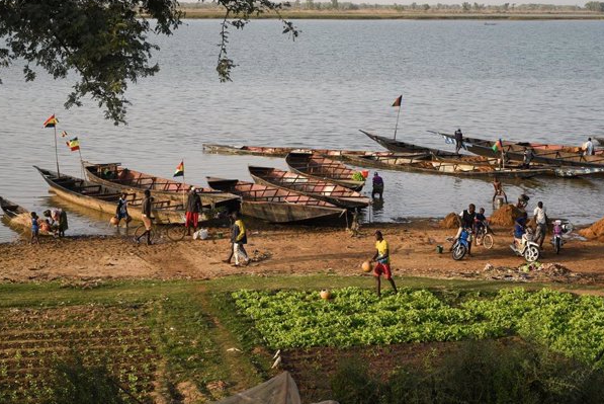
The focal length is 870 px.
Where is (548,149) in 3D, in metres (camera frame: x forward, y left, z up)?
(48.13, -13.58, 2.89)

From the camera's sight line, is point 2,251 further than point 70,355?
Yes

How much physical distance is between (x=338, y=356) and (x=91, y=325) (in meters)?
5.37

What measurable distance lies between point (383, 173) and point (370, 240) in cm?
1698

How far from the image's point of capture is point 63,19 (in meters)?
14.4

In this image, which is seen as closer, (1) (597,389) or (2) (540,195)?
(1) (597,389)

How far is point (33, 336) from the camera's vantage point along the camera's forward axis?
686 inches

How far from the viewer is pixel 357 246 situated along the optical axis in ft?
91.0

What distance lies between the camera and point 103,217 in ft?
113

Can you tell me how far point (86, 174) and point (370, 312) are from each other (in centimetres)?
2321

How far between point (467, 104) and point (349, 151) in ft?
110

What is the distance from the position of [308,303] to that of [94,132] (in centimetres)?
4269

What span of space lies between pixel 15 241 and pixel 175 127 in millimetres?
32161

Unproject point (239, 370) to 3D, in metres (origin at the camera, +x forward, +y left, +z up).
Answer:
(15.83, 1.14, -3.04)

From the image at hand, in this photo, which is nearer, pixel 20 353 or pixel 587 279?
pixel 20 353

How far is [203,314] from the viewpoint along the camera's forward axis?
62.9 ft

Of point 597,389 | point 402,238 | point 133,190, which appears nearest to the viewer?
point 597,389

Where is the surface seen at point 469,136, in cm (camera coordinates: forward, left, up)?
(6100, -1171, 459)

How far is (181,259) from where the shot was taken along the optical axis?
2588 centimetres

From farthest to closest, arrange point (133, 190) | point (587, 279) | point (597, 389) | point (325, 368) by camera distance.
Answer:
1. point (133, 190)
2. point (587, 279)
3. point (325, 368)
4. point (597, 389)

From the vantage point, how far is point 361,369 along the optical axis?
12.9 m

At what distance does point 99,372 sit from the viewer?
39.2 feet

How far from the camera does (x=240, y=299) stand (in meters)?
20.2
